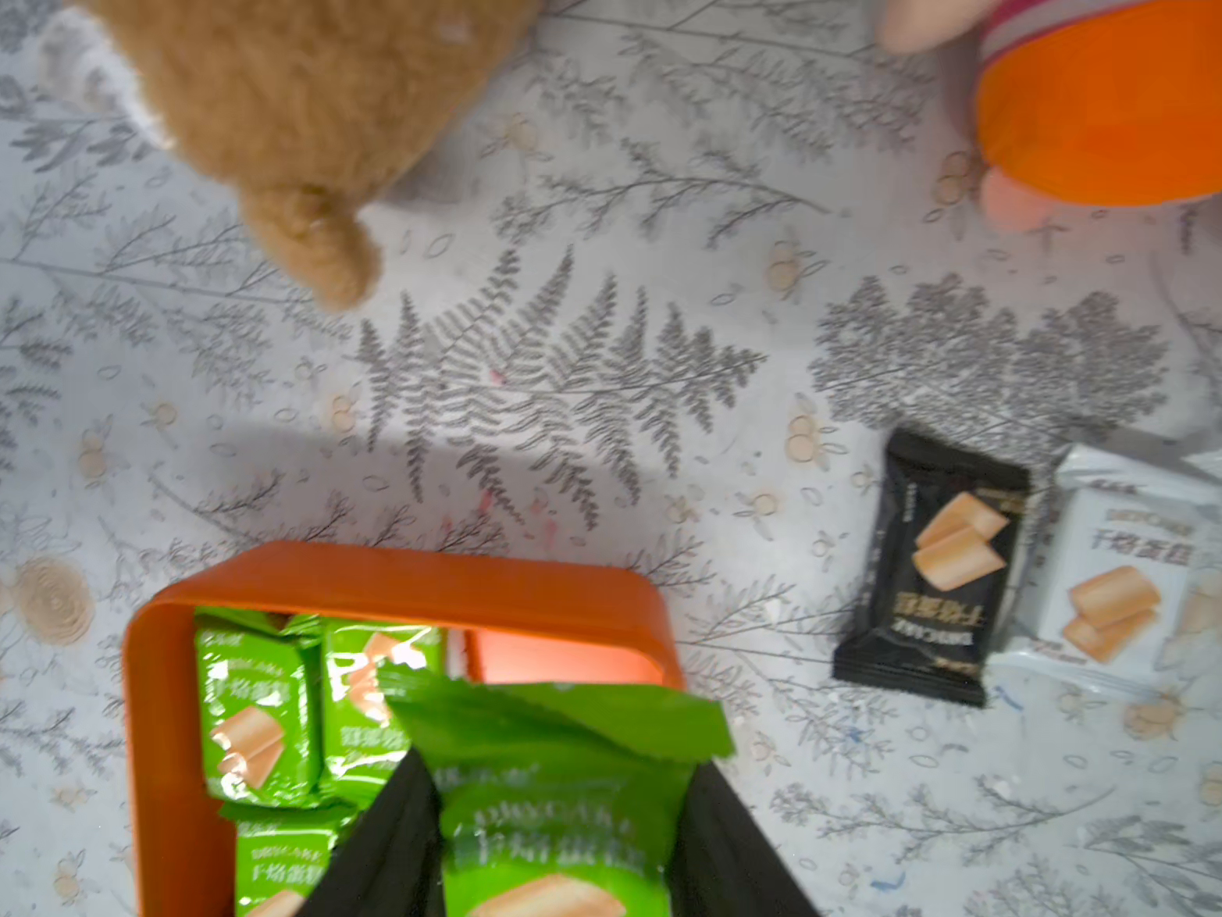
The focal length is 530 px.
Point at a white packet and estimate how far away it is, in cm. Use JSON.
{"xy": [1116, 558], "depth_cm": 18.0}
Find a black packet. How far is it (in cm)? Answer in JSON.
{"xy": [918, 639], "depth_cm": 18.7}
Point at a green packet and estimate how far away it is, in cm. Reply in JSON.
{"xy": [559, 766], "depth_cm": 7.6}
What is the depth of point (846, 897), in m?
0.22
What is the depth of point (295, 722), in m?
0.20
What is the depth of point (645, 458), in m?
0.21
